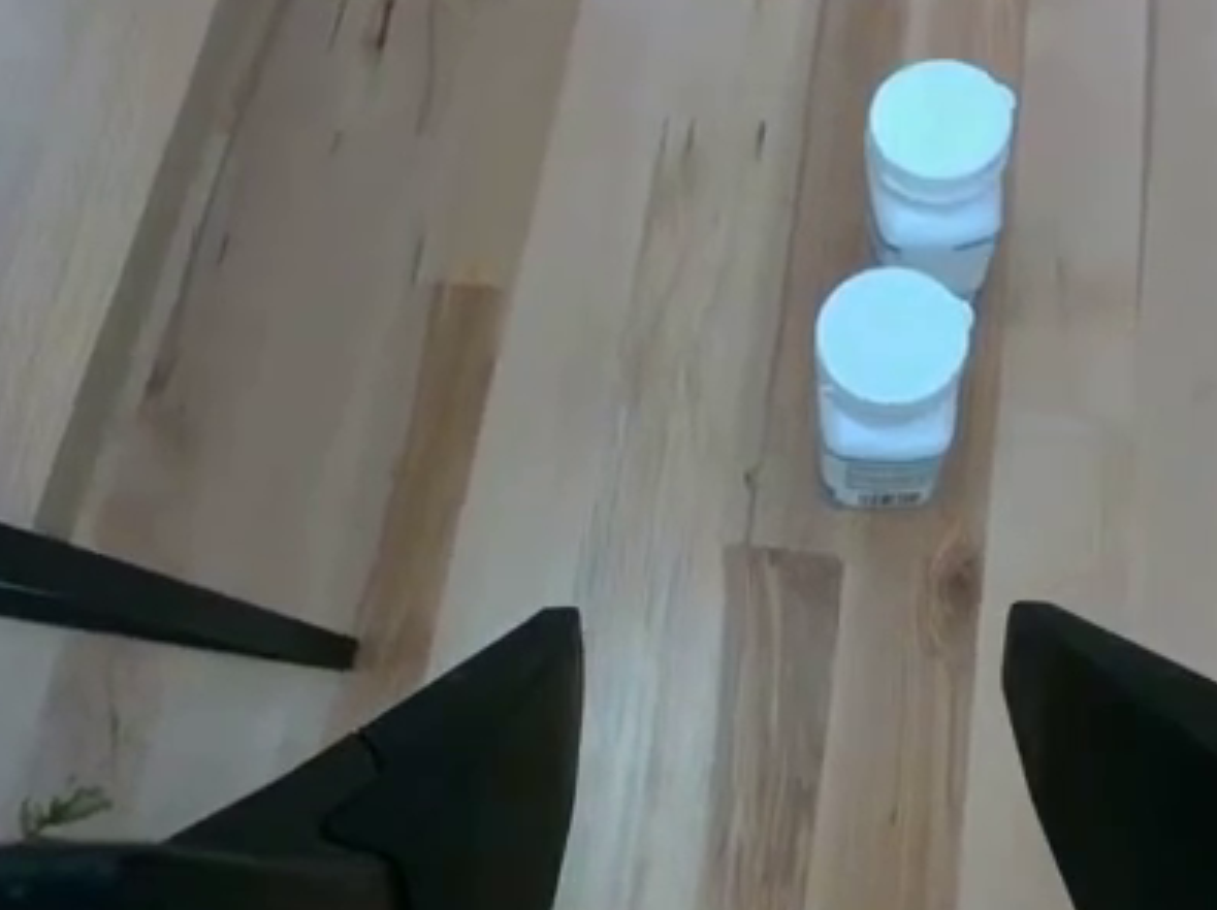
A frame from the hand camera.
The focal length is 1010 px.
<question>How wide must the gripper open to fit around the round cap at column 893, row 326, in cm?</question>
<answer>3.8</answer>
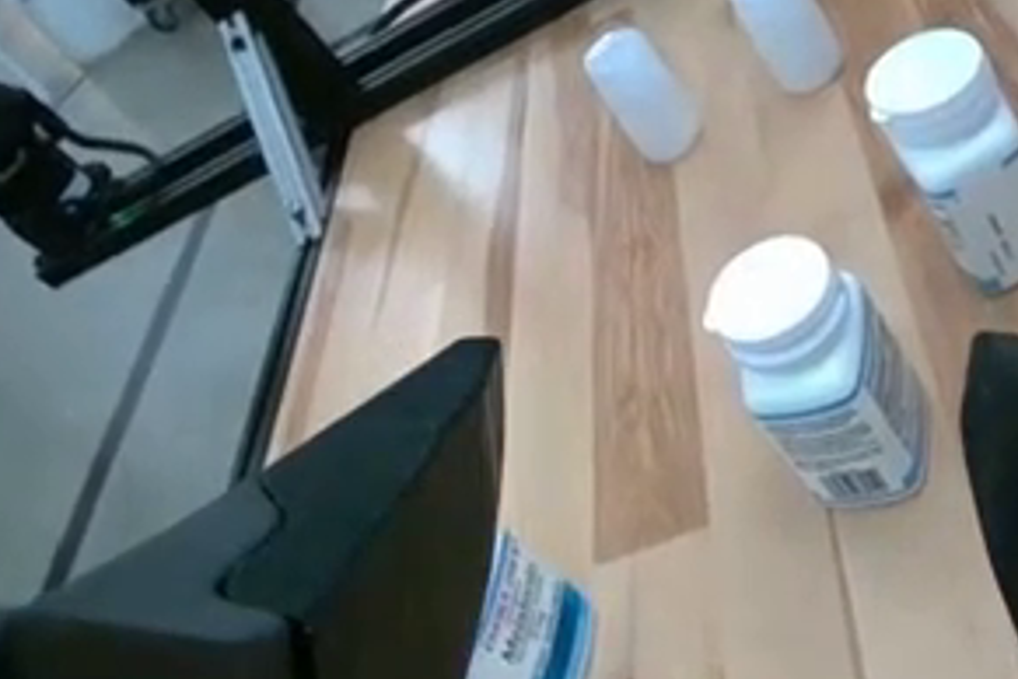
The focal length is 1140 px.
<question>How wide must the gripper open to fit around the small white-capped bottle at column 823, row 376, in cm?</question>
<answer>5.0</answer>
